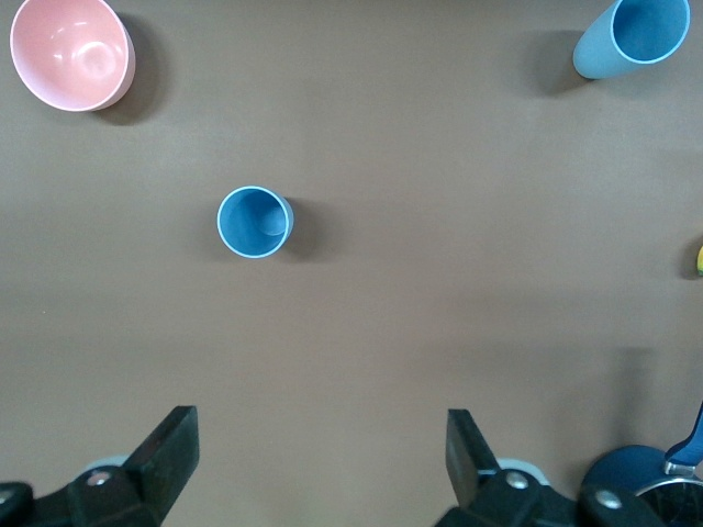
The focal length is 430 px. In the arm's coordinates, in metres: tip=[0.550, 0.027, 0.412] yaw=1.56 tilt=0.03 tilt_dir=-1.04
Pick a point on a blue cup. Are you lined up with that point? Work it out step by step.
Blue cup: at (255, 216)
Spot straight below the gripper: (351, 269)
Gap right in the image ≈ -0.125 m
Gap up in the image ≈ 0.072 m
Image right, in the arm's axes = (cos(yaw), sin(yaw)) = (cos(1.56), sin(1.56)) = (0.011, 1.000)
Image up, in the arm's axes = (-sin(yaw), cos(yaw)) = (-1.000, 0.011)
Move = gap right × image right + gap up × image up = -0.125 × (0.011, 1.000) + 0.072 × (-1.000, 0.011) = (-0.073, -0.124) m
New position = tip + move = (0.550, 0.027) + (-0.073, -0.124) = (0.477, -0.097) m
Length of the move = √((-0.073)² + (-0.124)²) = 0.144 m
Lined up (within 0.02 m)? 0.144 ≥ 0.02, so no
